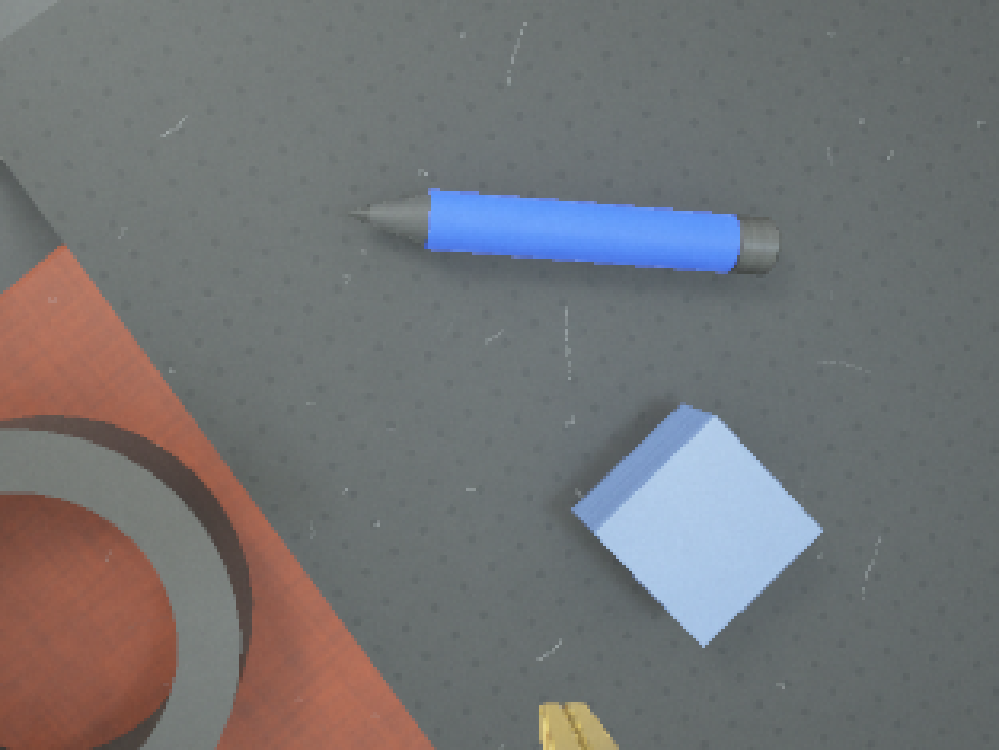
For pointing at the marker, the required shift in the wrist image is up.
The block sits 100 mm from the gripper's fingertips.
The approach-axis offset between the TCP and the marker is 93 mm.
